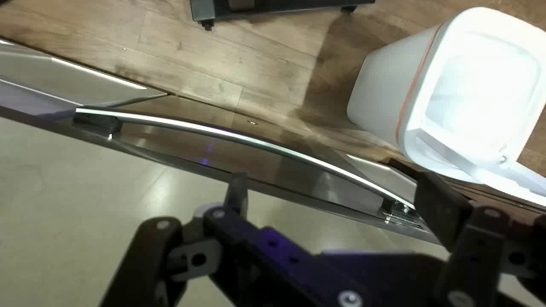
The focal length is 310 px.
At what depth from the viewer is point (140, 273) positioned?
85 millimetres

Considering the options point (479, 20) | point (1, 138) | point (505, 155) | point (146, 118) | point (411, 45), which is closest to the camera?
point (1, 138)

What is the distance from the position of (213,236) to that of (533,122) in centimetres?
93.9

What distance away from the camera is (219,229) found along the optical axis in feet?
0.350

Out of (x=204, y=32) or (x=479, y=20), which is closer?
(x=479, y=20)

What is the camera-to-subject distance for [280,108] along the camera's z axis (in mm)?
1315

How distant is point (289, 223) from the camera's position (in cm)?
39.8

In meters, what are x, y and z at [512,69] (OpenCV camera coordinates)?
(0.628, -0.227, 0.828)

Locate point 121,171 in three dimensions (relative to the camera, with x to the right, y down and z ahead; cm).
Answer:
(-18.0, 2.0, 36.6)

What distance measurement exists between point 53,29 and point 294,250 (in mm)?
1452

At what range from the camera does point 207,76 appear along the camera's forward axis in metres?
1.260

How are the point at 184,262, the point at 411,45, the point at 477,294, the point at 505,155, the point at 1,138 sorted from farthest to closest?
the point at 411,45 → the point at 505,155 → the point at 1,138 → the point at 184,262 → the point at 477,294

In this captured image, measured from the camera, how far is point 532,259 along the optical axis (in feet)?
0.366

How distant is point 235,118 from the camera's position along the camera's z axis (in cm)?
128.2

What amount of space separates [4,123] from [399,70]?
2.953 feet

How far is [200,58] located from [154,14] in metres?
0.227

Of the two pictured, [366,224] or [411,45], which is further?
[411,45]

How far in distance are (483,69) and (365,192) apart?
64.2 cm

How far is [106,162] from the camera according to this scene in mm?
363

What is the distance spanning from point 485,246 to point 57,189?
1.314 ft

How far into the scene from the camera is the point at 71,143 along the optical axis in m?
0.355

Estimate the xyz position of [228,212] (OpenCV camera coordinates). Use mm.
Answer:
(-17, 21, 116)

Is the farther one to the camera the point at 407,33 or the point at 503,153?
the point at 407,33
